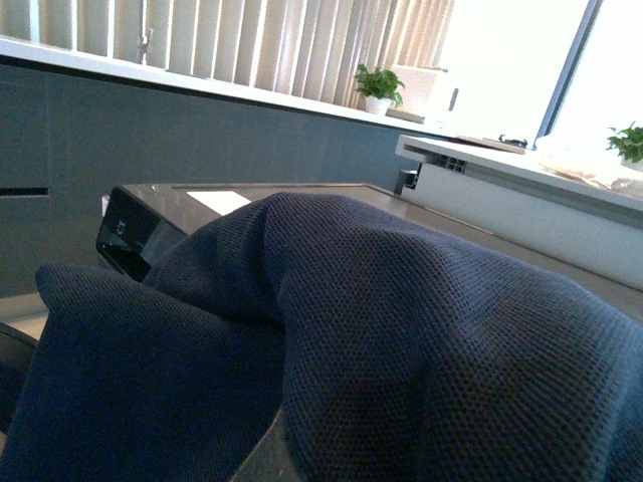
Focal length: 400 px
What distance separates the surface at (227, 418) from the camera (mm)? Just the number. 91
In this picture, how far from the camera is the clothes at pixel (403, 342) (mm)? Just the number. 63
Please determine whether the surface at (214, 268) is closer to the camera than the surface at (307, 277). no
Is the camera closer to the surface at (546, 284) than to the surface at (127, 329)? yes
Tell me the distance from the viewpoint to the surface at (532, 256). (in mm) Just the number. 606
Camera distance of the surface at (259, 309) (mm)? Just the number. 91
